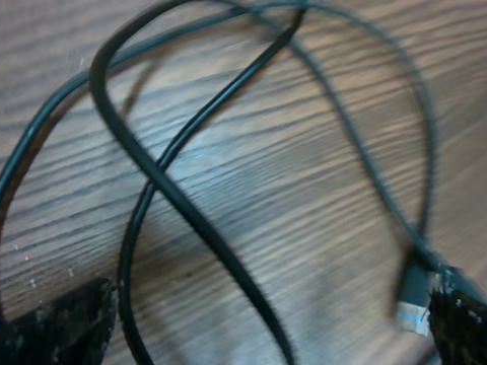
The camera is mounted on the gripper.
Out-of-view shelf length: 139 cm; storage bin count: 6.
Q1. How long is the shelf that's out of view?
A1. The shelf is 139 cm long.

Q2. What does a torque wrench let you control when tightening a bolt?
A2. It lets you control how much turning force is applied to the bolt.

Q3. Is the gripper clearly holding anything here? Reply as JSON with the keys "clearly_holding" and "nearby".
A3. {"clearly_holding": false, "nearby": "dark cable"}

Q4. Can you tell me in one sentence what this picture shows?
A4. A dark cable lies in loose loops across a wood-grain surface, with a blurry connector on the right and dark gripper parts at the lower corners.

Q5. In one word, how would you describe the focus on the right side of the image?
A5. Blurry

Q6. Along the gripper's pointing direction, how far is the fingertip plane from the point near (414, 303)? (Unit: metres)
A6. Around 0.053 metres.

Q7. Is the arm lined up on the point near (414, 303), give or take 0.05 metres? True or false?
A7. False.

